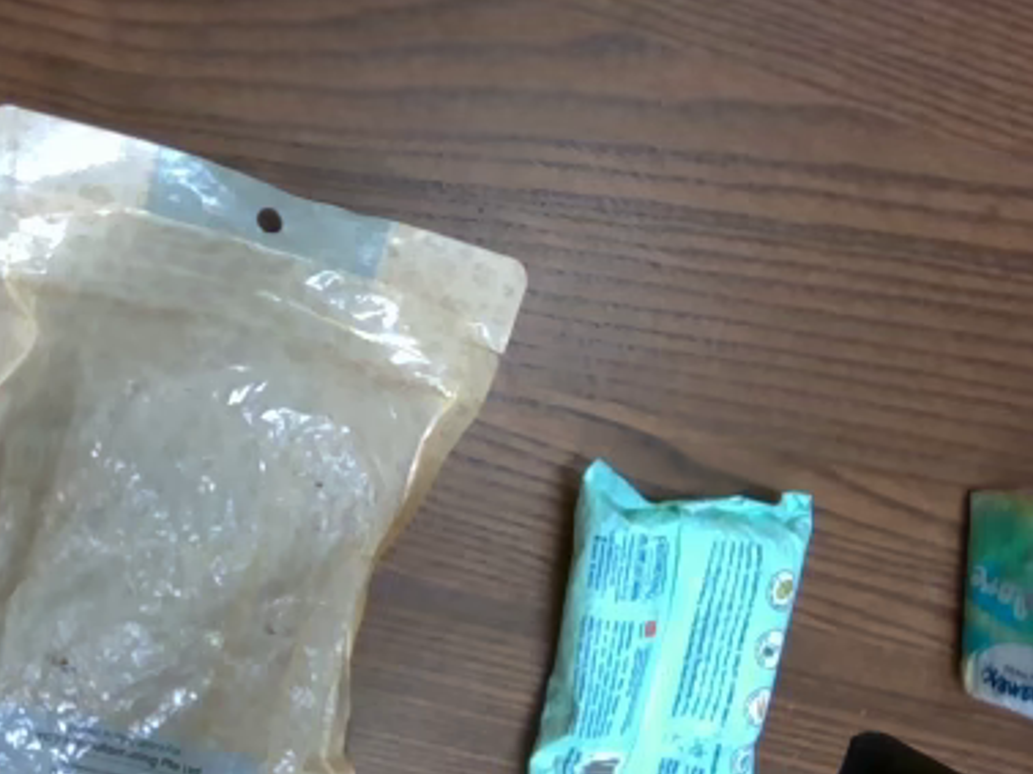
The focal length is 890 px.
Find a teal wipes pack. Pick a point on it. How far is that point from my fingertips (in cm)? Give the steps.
Where the fingertips would meet: at (392, 773), depth ≈ 9.5 cm
Teal wipes pack: at (687, 564), depth ≈ 27.5 cm
Forward = object depth - fingertip depth = 27.5 - 9.5 = 18.0 cm
Right of the fingertips ≈ 9.0 cm
Down from the fingertips ≈ -0.1 cm
Distance = sqrt(forward^2 + right^2 + down^2) = sqrt(18.0^2 + 9.0^2 + (-0.1)^2) = 20.1 cm
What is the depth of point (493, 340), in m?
0.265
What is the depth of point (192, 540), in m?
0.247
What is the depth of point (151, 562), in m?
0.246
